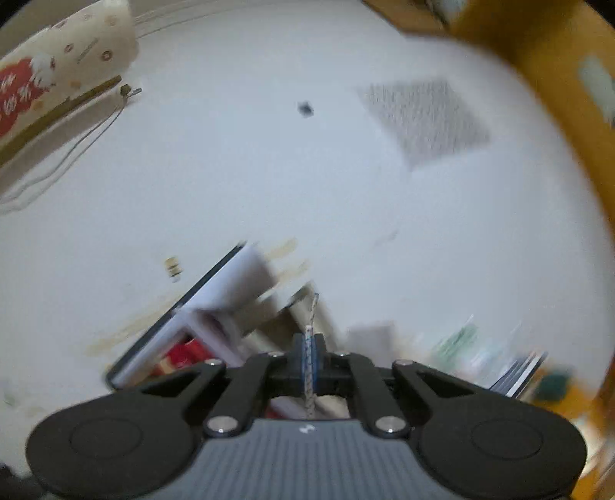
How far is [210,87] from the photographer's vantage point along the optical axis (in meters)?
0.739

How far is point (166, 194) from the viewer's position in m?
0.650

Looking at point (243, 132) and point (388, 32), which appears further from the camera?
point (388, 32)

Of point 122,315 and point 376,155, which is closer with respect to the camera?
point 122,315

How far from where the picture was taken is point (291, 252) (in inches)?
26.22

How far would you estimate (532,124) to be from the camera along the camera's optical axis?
102.7cm

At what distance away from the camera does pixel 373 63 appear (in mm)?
878

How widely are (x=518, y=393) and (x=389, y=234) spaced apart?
52.5 centimetres

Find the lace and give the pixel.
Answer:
[309,346]

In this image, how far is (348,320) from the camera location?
2.139ft

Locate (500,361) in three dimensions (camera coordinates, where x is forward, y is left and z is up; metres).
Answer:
(0.562, -0.473, -0.221)

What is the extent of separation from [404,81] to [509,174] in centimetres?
54.6

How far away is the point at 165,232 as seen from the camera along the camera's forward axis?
0.629 meters

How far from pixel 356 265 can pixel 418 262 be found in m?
0.176

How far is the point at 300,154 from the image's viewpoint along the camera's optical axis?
728mm

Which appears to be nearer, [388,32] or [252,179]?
[252,179]

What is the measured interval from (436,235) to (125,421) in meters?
0.814

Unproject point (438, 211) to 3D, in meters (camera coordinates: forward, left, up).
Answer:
(0.762, -0.381, 0.174)
